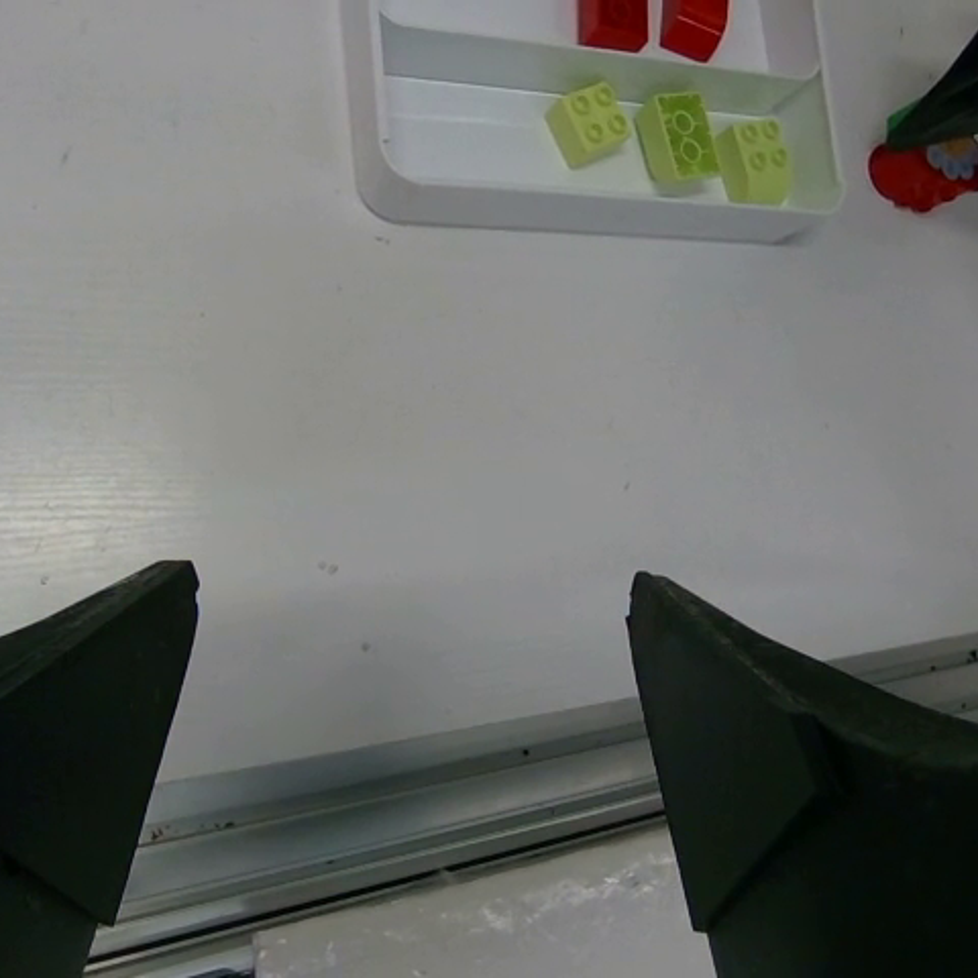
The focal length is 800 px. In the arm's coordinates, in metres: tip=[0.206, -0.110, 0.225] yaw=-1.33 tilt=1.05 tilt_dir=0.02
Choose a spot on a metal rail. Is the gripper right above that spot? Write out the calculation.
Metal rail: pixel (604, 744)
Going straight down, the gripper lands at: (252, 592)
Error right in the image ≈ 0.184 m
Error up in the image ≈ -0.078 m
Image right, in the arm's axes = (cos(yaw), sin(yaw)) = (cos(-1.33), sin(-1.33)) = (0.238, -0.971)
Image up, in the arm's axes = (-sin(yaw), cos(yaw)) = (0.971, 0.238)
Move = error right * image right + error up * image up = 0.184 * (0.238, -0.971) + (-0.078) * (0.971, 0.238) = (-0.032, -0.197) m
New position = tip + move = (0.206, -0.110) + (-0.032, -0.197) = (0.174, -0.307) m
Distance to move = sqrt((-0.032)^2 + (-0.197)^2) = 0.200 m
Lined up (within 0.02 m)? 0.200 >= 0.02, so no
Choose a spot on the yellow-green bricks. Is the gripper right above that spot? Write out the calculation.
Yellow-green bricks: pixel (675, 139)
Going straight down, the gripper lands at: (252, 592)
Error right in the image ≈ 0.212 m
Error up in the image ≈ 0.243 m
Image right, in the arm's axes = (cos(yaw), sin(yaw)) = (cos(-1.33), sin(-1.33)) = (0.238, -0.971)
Image up, in the arm's axes = (-sin(yaw), cos(yaw)) = (0.971, 0.238)
Move = error right * image right + error up * image up = 0.212 * (0.238, -0.971) + 0.243 * (0.971, 0.238) = (0.286, -0.148) m
New position = tip + move = (0.206, -0.110) + (0.286, -0.148) = (0.492, -0.258) m
Distance to move = sqrt(0.286^2 + (-0.148)^2) = 0.322 m
Lined up (within 0.02 m)? 0.322 >= 0.02, so no
